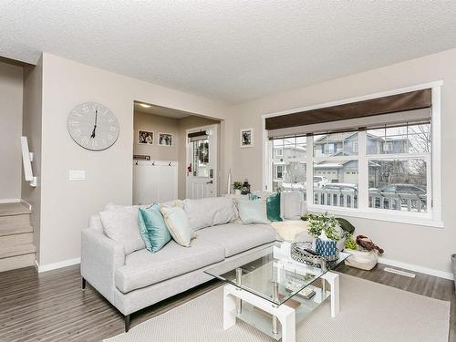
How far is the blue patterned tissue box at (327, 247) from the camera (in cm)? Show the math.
Opposite edges: (314, 248), (337, 249)
Actual size: about 20.3 cm
Size in the image = sqrt((337 - 314)^2 + (249 - 248)^2) = 23 px
Focal length: about 250 px
Depth = focal length * actual size / size in the image = 250 * 20.3 / 23 = 220.7 cm
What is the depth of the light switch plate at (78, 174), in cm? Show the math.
Opposite edges: (68, 175), (86, 175)
Actual size: about 22.2 cm
Size in the image = 86 - 68 = 18 px
Depth = focal length * actual size / size in the image = 250 * 22.2 / 18 = 308.3 cm
